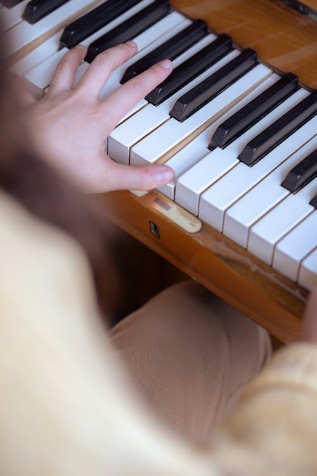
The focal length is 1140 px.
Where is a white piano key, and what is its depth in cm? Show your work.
Position in the image: (51, 62)
Endpoints: (27, 81), (178, 14)
Size in the image = √((178 − 27)² + (81 − 14)²) = 165 px
Actual size ≈ 14.5 cm
Depth = focal length × actual size ÷ size in the image = 1140 × 14.5 ÷ 165 = 100.2 cm
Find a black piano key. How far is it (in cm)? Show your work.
Position in the image: (168, 49)
Endpoints: (120, 81), (207, 25)
Size in the image = √((207 − 120)² + (81 − 25)²) = 103 px
Actual size ≈ 9.0 cm
Depth = focal length × actual size ÷ size in the image = 1140 × 9.0 ÷ 103 = 99.6 cm
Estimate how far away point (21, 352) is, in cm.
56.9
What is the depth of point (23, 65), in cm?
99.2
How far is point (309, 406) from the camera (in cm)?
68.4
